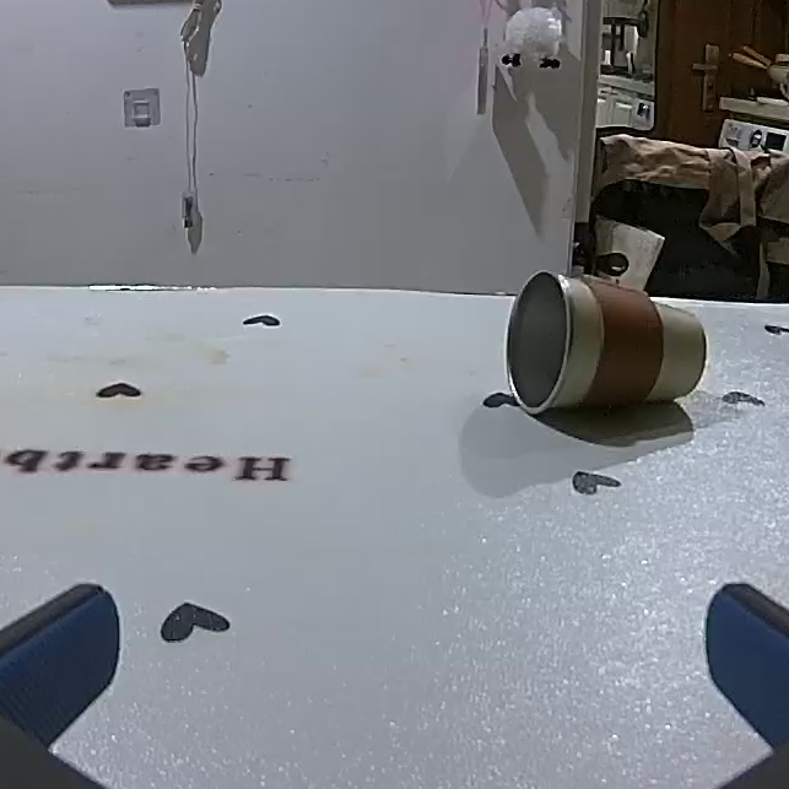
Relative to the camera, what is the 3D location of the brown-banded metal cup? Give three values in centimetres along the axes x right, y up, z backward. (10.0, 0.4, -49.3)
